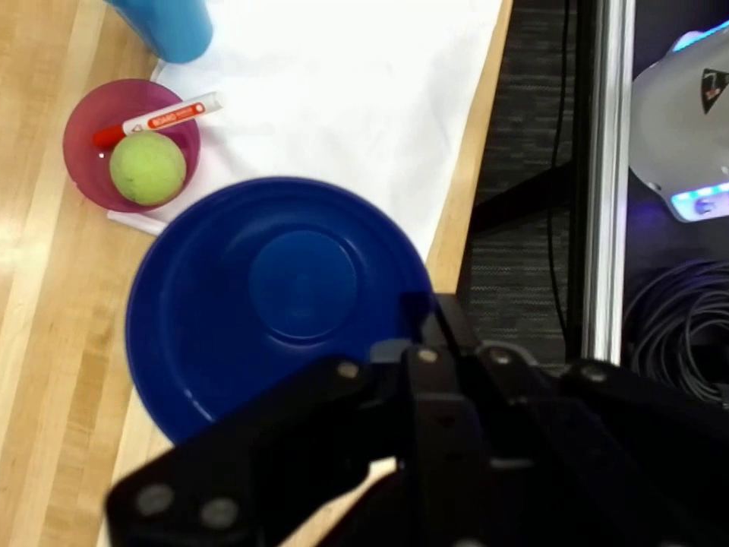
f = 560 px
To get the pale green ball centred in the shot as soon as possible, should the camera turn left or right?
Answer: Left
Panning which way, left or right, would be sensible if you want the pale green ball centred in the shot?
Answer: Left
